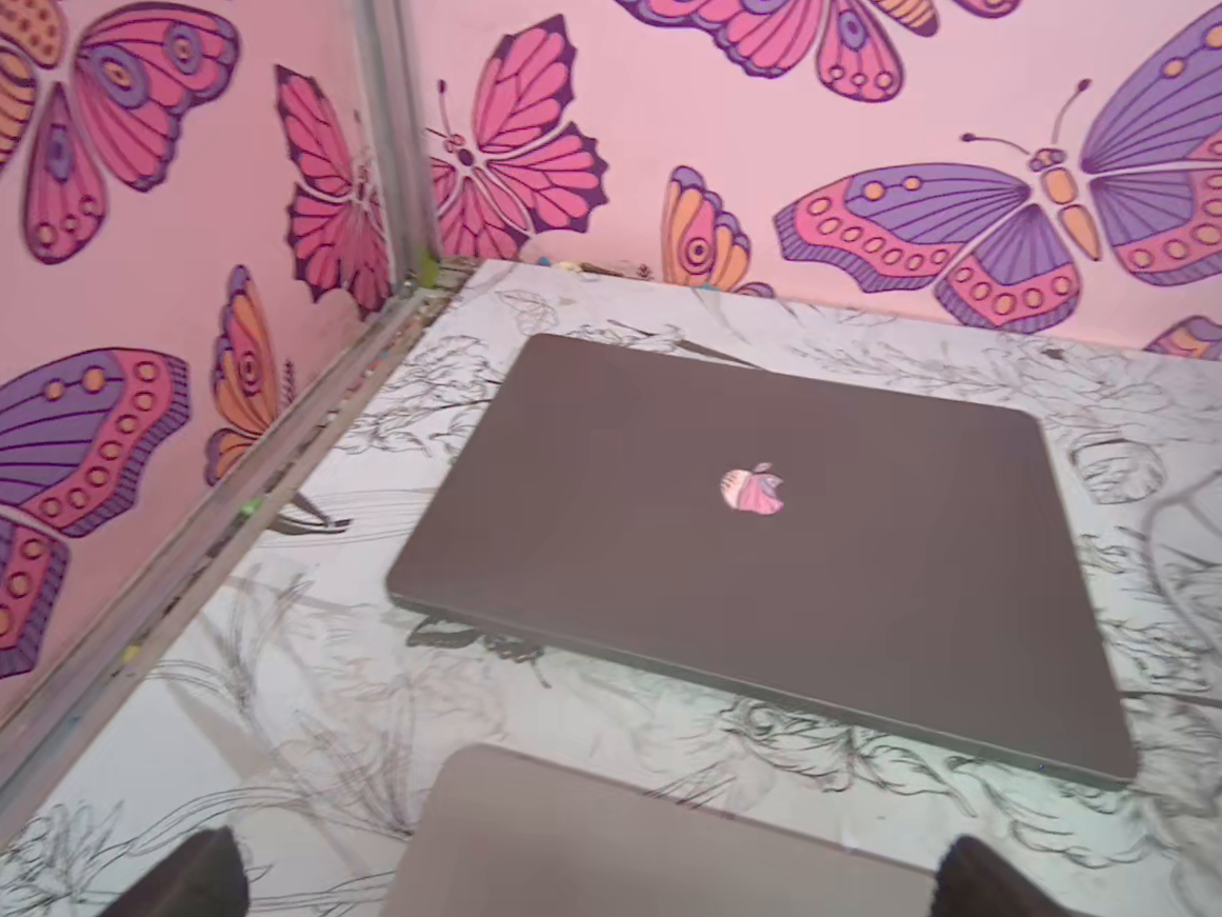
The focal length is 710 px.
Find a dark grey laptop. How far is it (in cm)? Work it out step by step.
Pixel: (802, 542)
Opposite edges: (464, 449), (1091, 606)
Apparent size = sqrt((1091 - 464)^2 + (606 - 449)^2) = 646 px
Actual size: about 30.9 cm
Depth = focal length * actual size / apparent size = 710 * 30.9 / 646 = 34.0 cm
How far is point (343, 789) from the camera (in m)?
0.266
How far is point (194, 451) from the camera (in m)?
0.429
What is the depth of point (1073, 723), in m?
0.271
